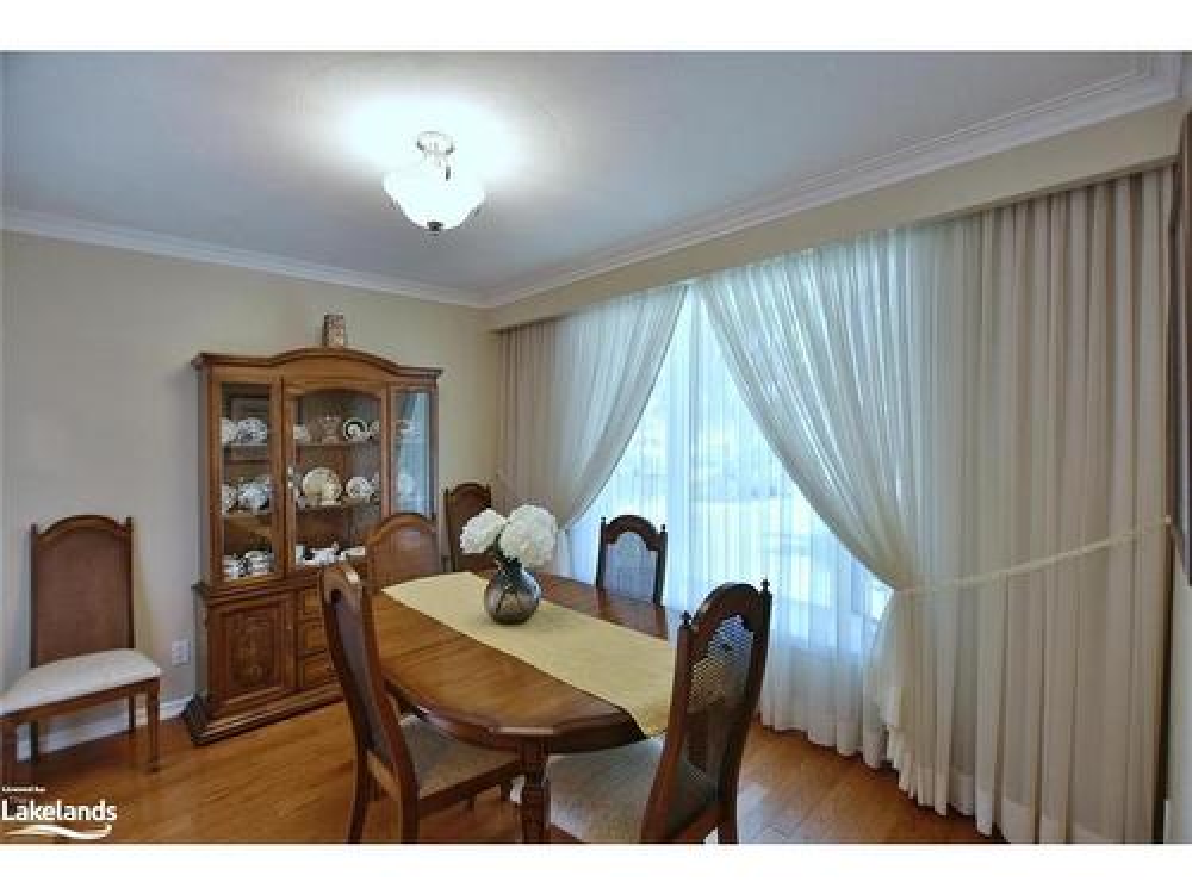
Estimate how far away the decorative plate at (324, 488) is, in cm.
290.4
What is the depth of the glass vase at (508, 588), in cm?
180.0
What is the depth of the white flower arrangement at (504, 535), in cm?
175.9
